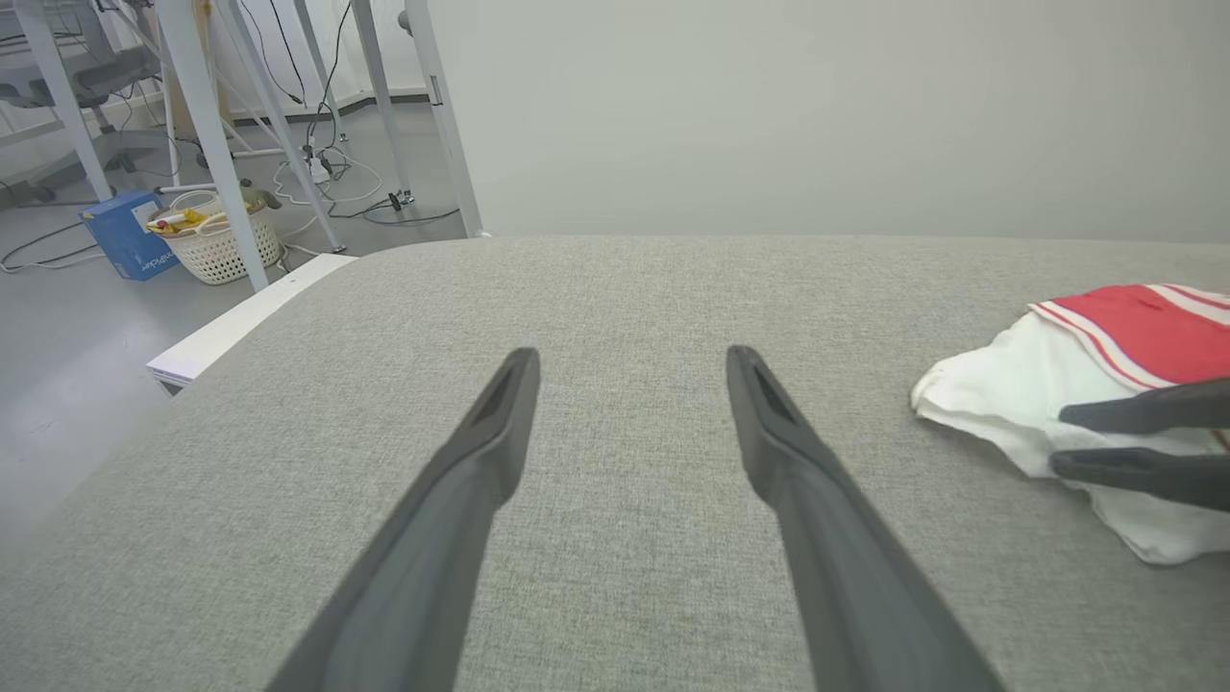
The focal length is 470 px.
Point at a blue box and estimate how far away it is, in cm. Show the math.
Location: (123, 234)
Edge pixels: (114, 196), (154, 276)
Size in the image = sqrt((154 - 114)**2 + (276 - 196)**2) = 89 px
Real size ~ 21.4 cm
Distance = focal length * real size / size in the image = 470 * 21.4 / 89 = 113.0 cm
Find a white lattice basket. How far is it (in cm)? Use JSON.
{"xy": [220, 256], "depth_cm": 108.7}
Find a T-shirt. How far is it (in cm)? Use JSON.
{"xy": [1009, 393], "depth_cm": 20.6}
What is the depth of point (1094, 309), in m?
0.242
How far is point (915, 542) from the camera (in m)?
0.165
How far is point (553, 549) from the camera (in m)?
0.176
